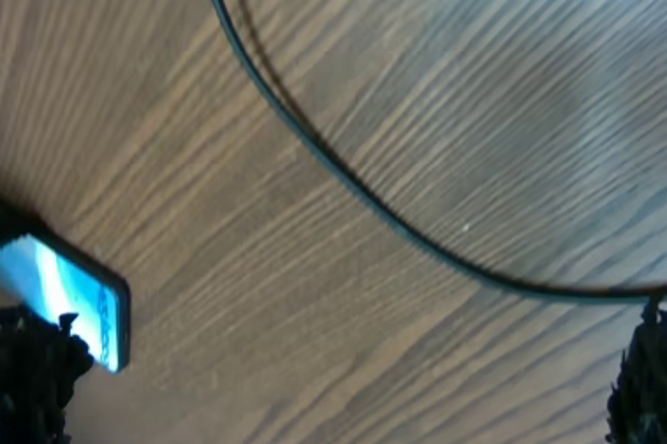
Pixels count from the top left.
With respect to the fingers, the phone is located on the left.
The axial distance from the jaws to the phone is 237mm.
